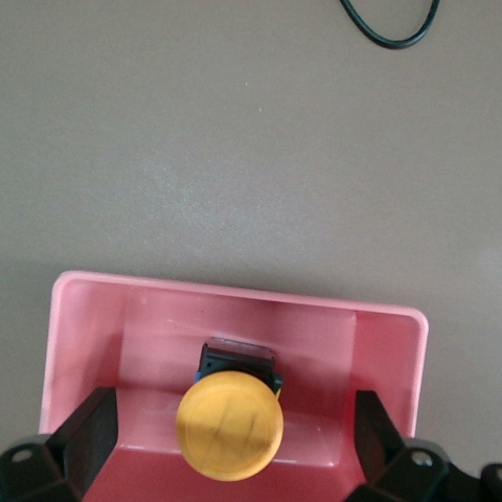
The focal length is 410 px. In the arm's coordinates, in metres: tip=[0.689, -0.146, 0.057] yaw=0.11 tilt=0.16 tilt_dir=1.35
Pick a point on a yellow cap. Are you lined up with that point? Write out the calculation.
Yellow cap: pixel (229, 424)
Spot straight below the gripper: (239, 399)
Offset right in the picture ≈ -0.003 m
Offset up in the picture ≈ -0.002 m
Picture right, in the arm's axes = (cos(yaw), sin(yaw)) = (cos(0.11), sin(0.11)) = (0.994, 0.110)
Picture up, in the arm's axes = (-sin(yaw), cos(yaw)) = (-0.110, 0.994)
Move = offset right * picture right + offset up * picture up = -0.003 * (0.994, 0.110) + (-0.002) * (-0.110, 0.994) = (-0.003, -0.002) m
New position = tip + move = (0.689, -0.146) + (-0.003, -0.002) = (0.686, -0.148) m
Length of the move = sqrt((-0.003)^2 + (-0.002)^2) = 0.004 m
Lined up (within 0.02 m)? 0.004 < 0.02, so yes
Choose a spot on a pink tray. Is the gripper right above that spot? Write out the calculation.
Pink tray: pixel (128, 334)
Spot straight below the gripper: (239, 399)
Offset right in the picture ≈ -0.060 m
Offset up in the picture ≈ 0.019 m
Picture right, in the arm's axes = (cos(yaw), sin(yaw)) = (cos(0.11), sin(0.11)) = (0.994, 0.110)
Picture up, in the arm's axes = (-sin(yaw), cos(yaw)) = (-0.110, 0.994)
Move = offset right * picture right + offset up * picture up = -0.060 * (0.994, 0.110) + 0.019 * (-0.110, 0.994) = (-0.062, 0.012) m
New position = tip + move = (0.689, -0.146) + (-0.062, 0.012) = (0.627, -0.134) m
Length of the move = sqrt((-0.062)^2 + 0.012^2) = 0.063 m
Lined up (within 0.02 m)? 0.063 >= 0.02, so no
